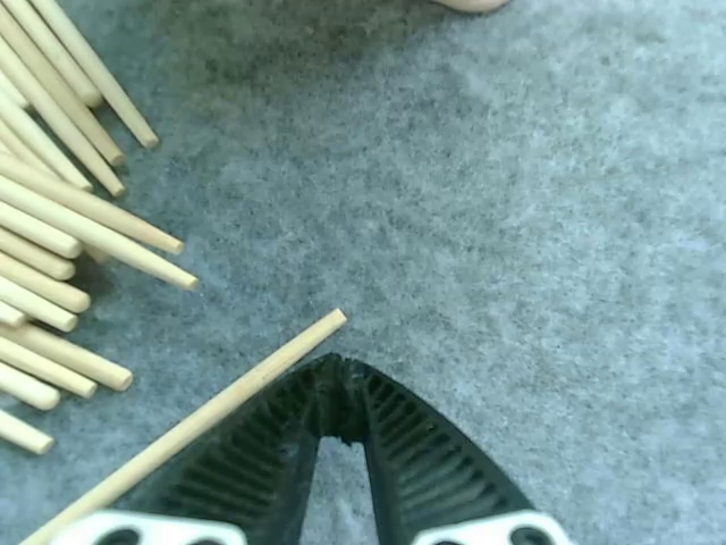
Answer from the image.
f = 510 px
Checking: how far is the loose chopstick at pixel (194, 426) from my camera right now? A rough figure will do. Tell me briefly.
Estimated at 0.13 metres.
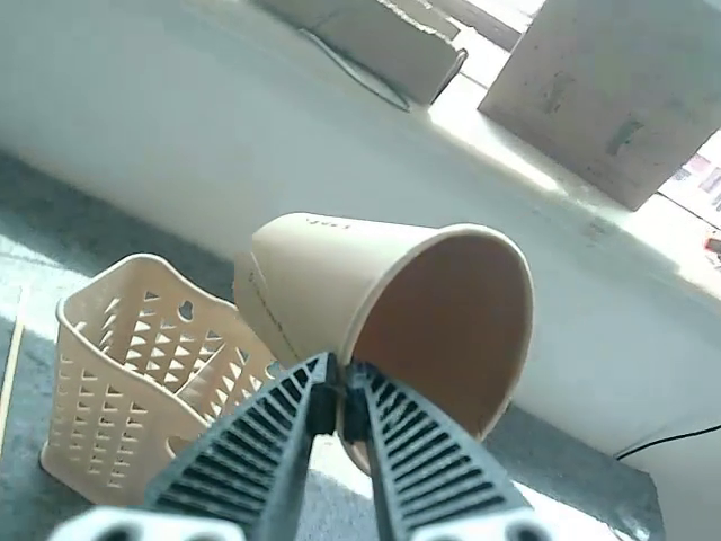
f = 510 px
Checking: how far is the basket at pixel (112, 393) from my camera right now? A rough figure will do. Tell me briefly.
Estimated at 0.27 metres.
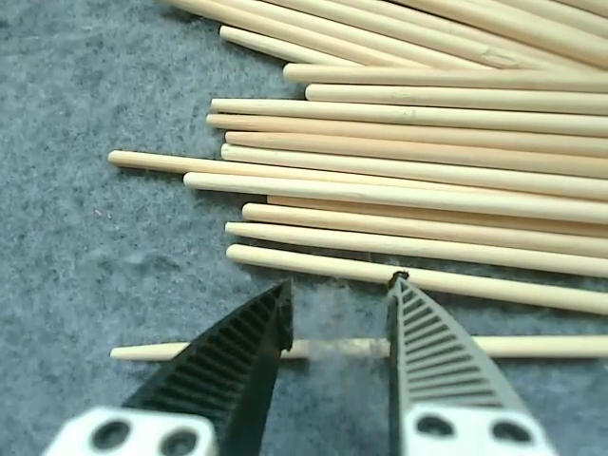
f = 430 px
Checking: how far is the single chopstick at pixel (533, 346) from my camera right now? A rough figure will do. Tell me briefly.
Estimated at 0.12 metres.
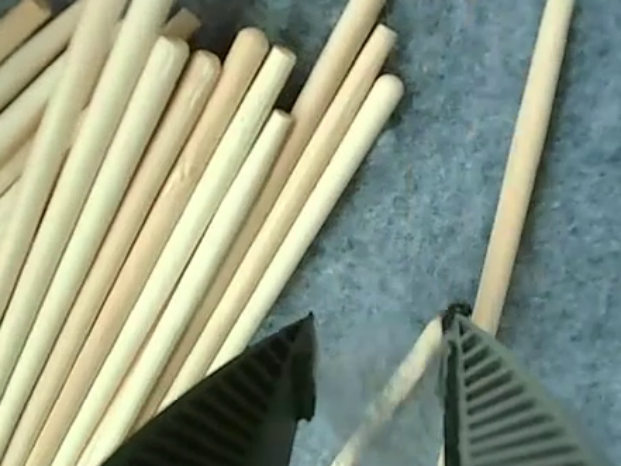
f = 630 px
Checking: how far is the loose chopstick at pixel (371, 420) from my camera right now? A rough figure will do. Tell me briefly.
Estimated at 0.16 metres.
